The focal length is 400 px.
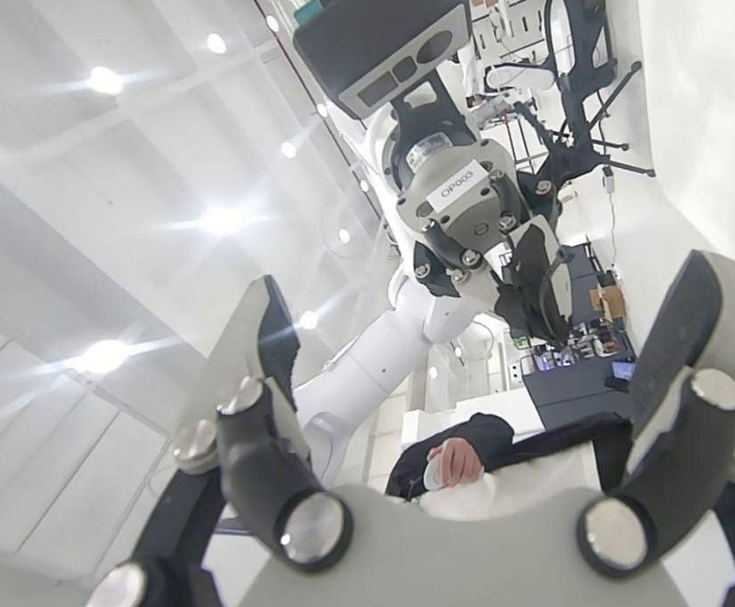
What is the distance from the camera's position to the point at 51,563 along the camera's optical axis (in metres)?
4.692

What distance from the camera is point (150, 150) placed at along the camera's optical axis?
4.919m

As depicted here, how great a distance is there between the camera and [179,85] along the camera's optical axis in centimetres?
511.0

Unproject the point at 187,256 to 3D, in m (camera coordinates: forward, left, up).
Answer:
(5.069, 1.912, 0.594)

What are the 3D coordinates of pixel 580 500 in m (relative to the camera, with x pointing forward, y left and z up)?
(0.059, -0.033, -0.030)

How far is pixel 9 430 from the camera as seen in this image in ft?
14.838

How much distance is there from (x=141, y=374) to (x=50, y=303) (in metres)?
1.052

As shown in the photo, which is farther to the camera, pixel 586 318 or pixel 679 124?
pixel 586 318

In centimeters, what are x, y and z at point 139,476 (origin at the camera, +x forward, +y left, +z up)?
(509.7, 218.3, -169.4)

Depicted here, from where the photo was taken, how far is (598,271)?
12.133 ft

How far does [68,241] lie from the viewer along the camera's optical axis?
174.70 inches

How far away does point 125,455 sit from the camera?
501.3 centimetres

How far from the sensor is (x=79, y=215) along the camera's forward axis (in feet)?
14.737

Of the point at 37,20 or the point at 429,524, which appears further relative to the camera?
the point at 37,20

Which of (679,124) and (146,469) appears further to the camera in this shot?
(146,469)

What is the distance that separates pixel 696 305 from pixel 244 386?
9.9cm

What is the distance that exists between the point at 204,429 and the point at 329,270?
6314mm

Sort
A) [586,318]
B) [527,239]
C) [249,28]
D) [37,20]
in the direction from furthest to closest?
[249,28] → [37,20] → [586,318] → [527,239]

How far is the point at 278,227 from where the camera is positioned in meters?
5.856

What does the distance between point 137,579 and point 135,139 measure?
18.441ft

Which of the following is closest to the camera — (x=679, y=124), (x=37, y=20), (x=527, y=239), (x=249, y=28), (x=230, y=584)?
(x=527, y=239)

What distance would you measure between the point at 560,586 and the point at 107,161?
18.003 ft

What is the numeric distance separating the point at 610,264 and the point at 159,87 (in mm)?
5519
